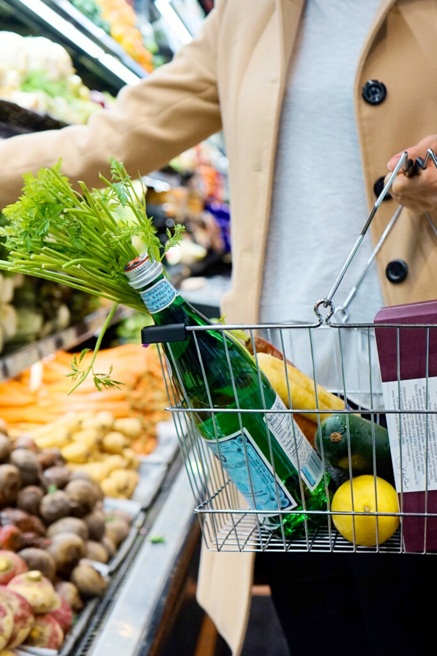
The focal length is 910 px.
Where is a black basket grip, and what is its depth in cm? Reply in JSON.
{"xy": [163, 334], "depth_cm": 77.0}
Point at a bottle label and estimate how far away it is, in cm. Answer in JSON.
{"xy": [295, 444], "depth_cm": 81.7}
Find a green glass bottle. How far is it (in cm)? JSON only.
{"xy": [235, 395], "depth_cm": 79.9}
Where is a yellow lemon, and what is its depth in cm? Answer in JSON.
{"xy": [365, 507], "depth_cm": 81.9}
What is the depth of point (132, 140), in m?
1.222
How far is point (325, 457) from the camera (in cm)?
84.6
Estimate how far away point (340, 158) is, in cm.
118.1
